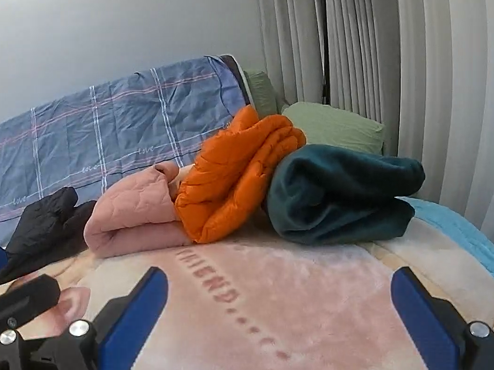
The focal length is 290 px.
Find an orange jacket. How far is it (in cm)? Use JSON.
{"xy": [227, 183], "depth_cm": 47.5}
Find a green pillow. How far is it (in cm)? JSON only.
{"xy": [323, 124], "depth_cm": 103.2}
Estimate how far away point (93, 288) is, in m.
0.385
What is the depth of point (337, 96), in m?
1.212
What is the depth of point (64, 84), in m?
1.012
